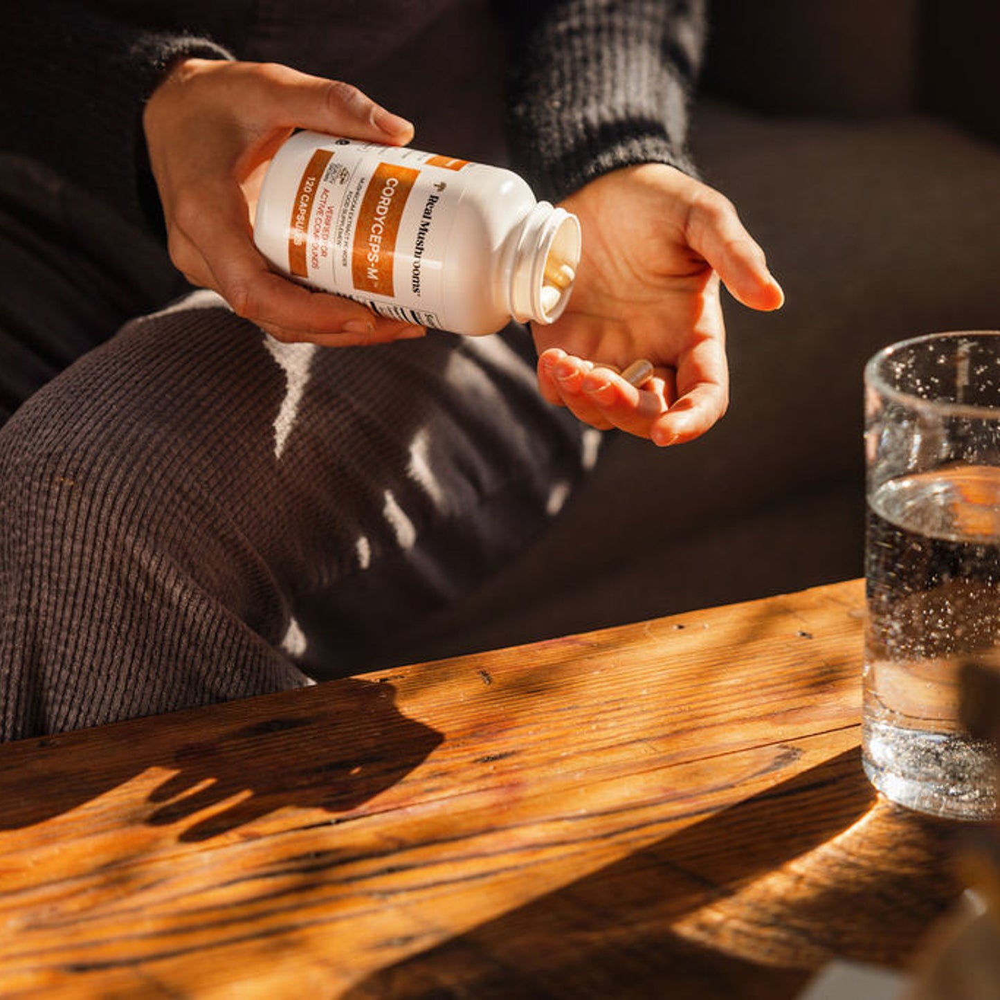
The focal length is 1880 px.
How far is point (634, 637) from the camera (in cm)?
67.4
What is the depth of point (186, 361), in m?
0.77
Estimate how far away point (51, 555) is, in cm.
68.8
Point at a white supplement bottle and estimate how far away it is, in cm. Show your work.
Position in the image: (416, 233)
Endpoints: (260, 194), (575, 275)
Span in pixels = sqrt((575 - 260)**2 + (275 - 194)**2) = 325 px
Actual span ~ 12.0 cm
Distance from the camera = focal length * actual span / span in pixels = 1880 * 12.0 / 325 = 69.4 cm
